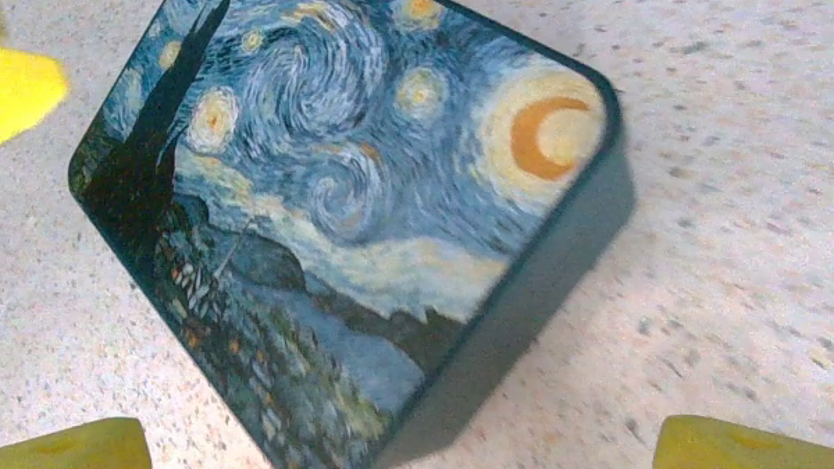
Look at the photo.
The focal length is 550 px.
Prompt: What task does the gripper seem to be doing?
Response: Possibly reaching to pick something up

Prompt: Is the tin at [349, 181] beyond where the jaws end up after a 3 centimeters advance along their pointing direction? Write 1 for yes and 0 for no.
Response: 1

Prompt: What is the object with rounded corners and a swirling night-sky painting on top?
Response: It is a dark teal box or tin decorated with a picture of The Starry Night.

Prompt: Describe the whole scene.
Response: A dark-sided box with a Starry Night picture on its top sits at an angle on a pale, speckled surface. Two yellowish gripper fingers show at the bottom corners of the view. Part of a bright yellow object is visible at the left edge.

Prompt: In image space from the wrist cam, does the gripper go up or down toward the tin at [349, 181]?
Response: up

